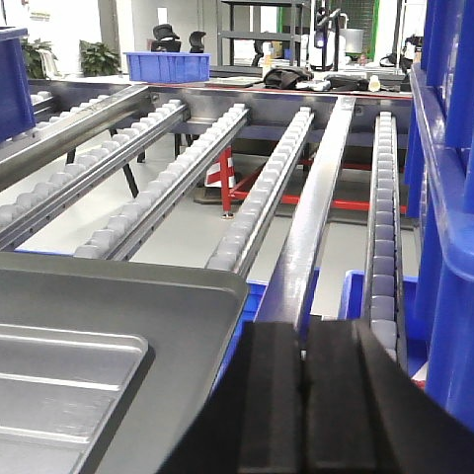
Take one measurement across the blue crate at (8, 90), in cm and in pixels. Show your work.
Actual size ≈ 17.7 cm
Edge pixels: (8, 28), (8, 137)
Apparent size = 137 - 28 = 109 px
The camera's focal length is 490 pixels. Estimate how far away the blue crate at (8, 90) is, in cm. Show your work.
Distance from the camera = focal length × actual size / apparent size = 490 × 17.7 / 109 = 79.6 cm
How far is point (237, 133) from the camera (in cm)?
103.2
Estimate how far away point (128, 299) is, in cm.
43.5
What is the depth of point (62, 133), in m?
0.861
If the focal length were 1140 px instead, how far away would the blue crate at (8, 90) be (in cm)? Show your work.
Distance from the camera = focal length × actual size / apparent size = 1140 × 17.7 / 109 = 185.1 cm
